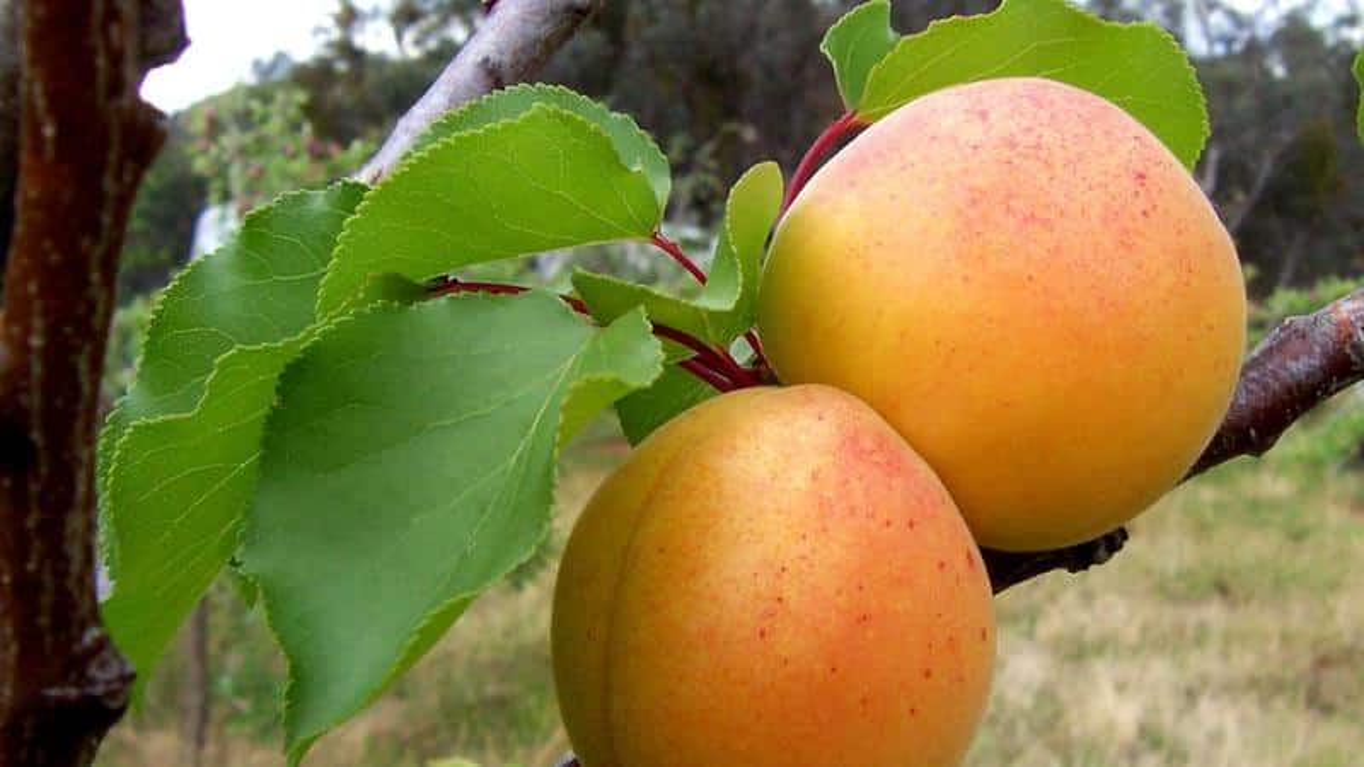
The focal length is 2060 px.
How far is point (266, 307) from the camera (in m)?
0.25
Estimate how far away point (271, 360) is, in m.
0.22
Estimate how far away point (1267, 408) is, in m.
0.29
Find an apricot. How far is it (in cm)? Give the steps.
Position in the image: (1015, 304)
Endpoints: (827, 164), (1206, 444)
Size in pixels = sqrt((1206 - 827)^2 + (444 - 164)^2) = 471 px
Actual size ≈ 5.2 cm
Distance = focal length * actual size / size in pixels = 2060 * 5.2 / 471 = 22.7 cm
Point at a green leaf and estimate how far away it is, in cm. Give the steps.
Position in the image: (203, 413)
Endpoints: (118, 645), (292, 195)
Size in pixels = sqrt((292 - 118)^2 + (645 - 195)^2) = 482 px
Actual size ≈ 5.3 cm
Distance = focal length * actual size / size in pixels = 2060 * 5.3 / 482 = 22.7 cm
